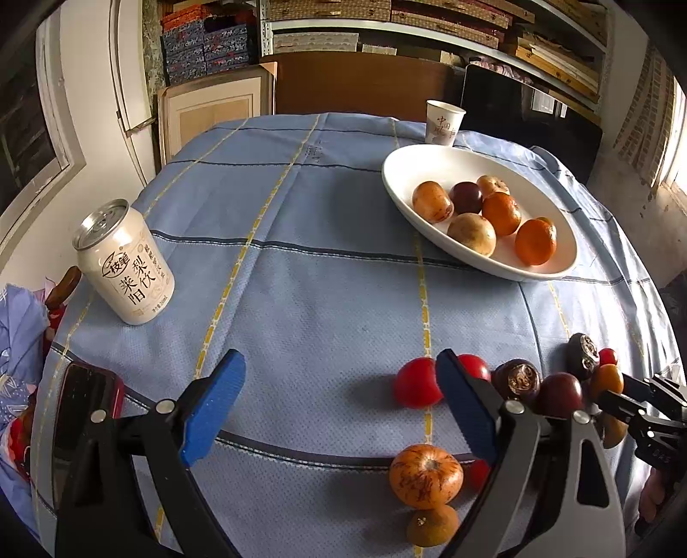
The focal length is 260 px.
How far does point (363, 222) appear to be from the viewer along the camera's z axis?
0.258m

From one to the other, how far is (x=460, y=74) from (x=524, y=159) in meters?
0.769

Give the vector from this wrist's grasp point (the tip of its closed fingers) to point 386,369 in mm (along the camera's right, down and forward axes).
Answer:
(31, 22, 36)

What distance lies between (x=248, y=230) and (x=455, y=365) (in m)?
0.221

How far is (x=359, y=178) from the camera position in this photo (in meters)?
0.315

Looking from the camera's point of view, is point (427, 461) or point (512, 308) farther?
point (512, 308)

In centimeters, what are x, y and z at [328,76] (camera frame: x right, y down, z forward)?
(-5.0, -93.6, 92.5)

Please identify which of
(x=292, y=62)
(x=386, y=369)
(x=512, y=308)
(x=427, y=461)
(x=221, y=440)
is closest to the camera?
(x=427, y=461)

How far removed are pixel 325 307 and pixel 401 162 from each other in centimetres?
20.8

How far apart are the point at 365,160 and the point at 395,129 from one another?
0.593 feet

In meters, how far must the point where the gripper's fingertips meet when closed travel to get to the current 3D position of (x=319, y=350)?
0.047

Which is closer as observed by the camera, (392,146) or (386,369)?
(386,369)

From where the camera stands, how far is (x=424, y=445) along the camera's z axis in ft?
0.388

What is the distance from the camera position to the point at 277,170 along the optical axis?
0.326m

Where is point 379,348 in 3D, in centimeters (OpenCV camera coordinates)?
(2.7, 4.5, 17.5)

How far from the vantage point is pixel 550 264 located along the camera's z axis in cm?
21.7

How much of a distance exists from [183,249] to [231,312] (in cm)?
10.0

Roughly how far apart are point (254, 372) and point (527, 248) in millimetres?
260

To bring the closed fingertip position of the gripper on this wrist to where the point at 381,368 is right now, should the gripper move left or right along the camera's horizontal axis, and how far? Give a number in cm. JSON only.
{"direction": "right", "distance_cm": 2.7}

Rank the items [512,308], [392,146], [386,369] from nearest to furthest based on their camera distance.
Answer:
[386,369], [512,308], [392,146]

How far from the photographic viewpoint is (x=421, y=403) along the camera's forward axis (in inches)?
5.36

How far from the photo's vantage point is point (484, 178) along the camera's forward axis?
0.881 ft

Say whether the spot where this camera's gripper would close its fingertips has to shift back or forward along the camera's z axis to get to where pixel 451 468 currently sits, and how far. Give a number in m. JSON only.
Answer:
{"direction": "back", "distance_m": 0.029}

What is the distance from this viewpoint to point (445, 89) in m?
0.912

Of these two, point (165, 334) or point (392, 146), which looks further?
point (392, 146)

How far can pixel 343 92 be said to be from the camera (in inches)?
38.51

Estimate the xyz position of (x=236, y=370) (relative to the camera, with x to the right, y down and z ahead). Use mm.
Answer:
(-44, 37, 103)
